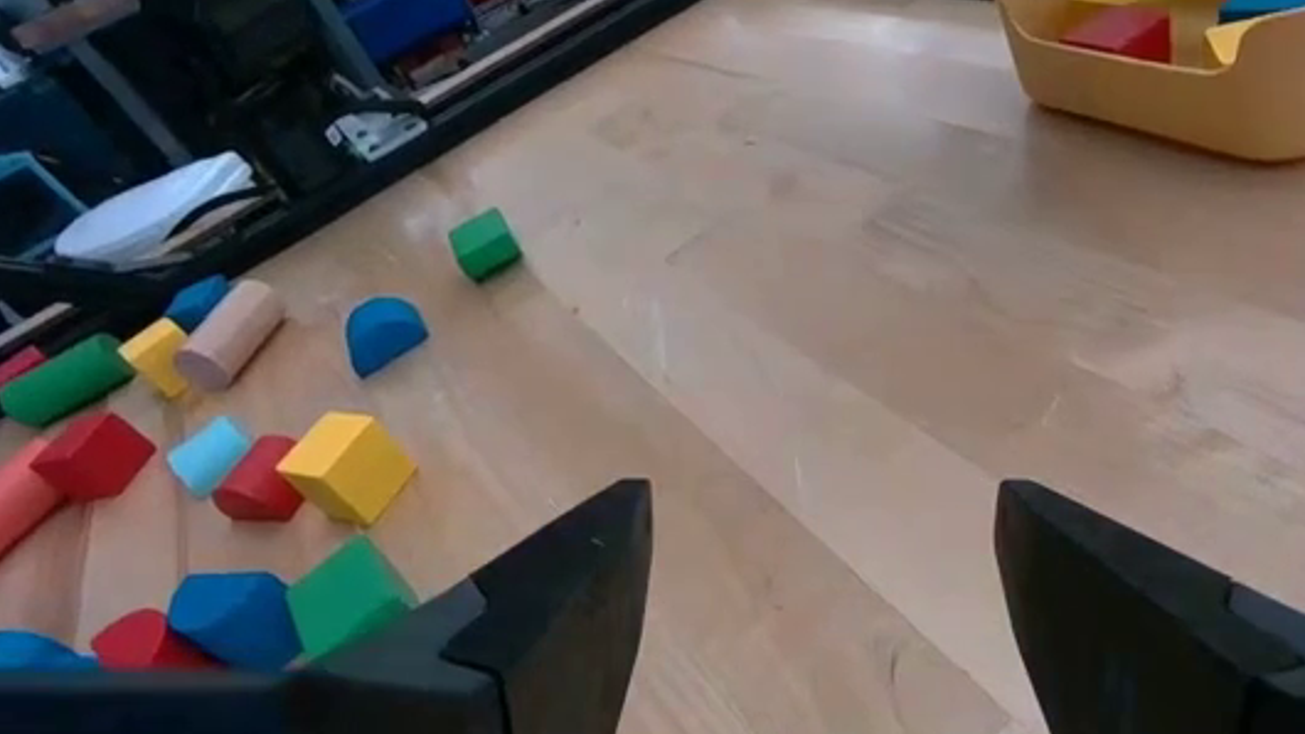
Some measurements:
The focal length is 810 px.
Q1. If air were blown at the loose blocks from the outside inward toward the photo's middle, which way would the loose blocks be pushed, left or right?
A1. Right.

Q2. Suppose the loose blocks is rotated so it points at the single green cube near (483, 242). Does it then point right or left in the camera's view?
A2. Right.

